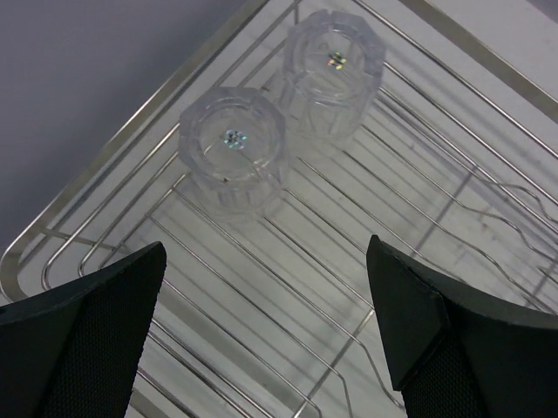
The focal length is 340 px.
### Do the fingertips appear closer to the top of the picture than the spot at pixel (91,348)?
yes

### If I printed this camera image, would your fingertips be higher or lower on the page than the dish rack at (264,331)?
higher

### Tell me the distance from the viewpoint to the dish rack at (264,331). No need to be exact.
about 11 in

